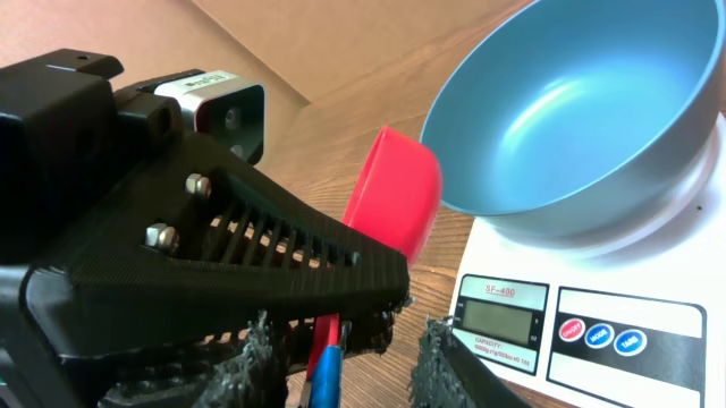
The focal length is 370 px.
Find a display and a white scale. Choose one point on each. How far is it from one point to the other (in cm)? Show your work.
Display: at (492, 319), depth: about 25.0 cm
White scale: at (591, 319), depth: about 20.5 cm
Difference across the image: about 4.2 cm
Depth difference = 25.0 - 20.5 = 4.5 cm
Total distance = sqrt(difference across the image^2 + depth difference^2) = sqrt(4.2^2 + 4.5^2) = 6.2 cm
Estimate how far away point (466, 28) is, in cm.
52.9
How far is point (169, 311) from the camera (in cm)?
7.3
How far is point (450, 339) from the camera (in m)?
0.078
